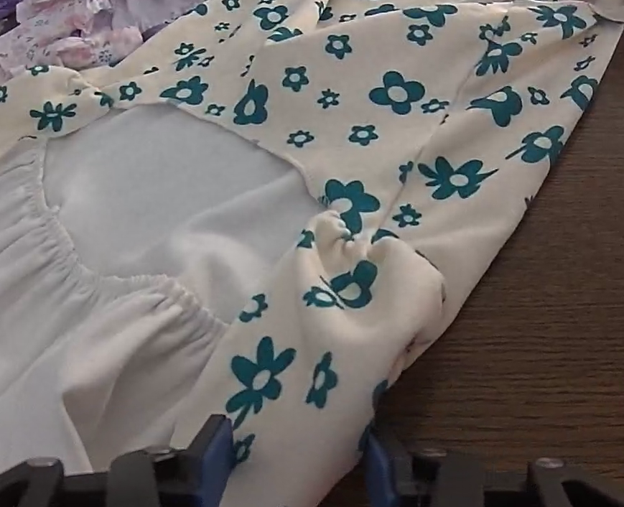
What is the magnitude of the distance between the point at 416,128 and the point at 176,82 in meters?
0.168

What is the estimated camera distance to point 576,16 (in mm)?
266

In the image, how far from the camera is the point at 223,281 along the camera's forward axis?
0.206 meters

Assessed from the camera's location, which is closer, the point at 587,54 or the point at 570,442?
the point at 570,442

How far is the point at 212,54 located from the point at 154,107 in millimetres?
56

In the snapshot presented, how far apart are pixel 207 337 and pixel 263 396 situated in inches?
1.62

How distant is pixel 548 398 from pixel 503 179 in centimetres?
9.5

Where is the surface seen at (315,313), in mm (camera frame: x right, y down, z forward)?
(1, 18, 157)

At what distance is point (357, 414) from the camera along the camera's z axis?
0.138 m

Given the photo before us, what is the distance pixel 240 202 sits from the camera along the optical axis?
23.5 cm

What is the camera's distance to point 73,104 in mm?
314

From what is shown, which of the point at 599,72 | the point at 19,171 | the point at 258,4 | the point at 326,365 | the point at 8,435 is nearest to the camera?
the point at 326,365

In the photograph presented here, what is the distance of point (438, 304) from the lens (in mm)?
157

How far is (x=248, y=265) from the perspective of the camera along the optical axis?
21.1 cm

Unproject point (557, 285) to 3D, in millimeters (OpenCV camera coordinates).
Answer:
(92, 11, 185)

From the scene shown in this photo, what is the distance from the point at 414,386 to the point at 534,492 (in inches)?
3.74

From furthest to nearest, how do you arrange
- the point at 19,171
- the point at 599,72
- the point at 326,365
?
the point at 19,171 → the point at 599,72 → the point at 326,365

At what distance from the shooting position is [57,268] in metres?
0.237

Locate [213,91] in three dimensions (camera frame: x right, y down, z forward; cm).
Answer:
(-6.0, -10.0, 31.4)

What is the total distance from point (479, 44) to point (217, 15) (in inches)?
7.98

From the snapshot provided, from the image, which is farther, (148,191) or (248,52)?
(248,52)

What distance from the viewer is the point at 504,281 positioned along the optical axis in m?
0.192

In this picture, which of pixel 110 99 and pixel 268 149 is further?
pixel 110 99
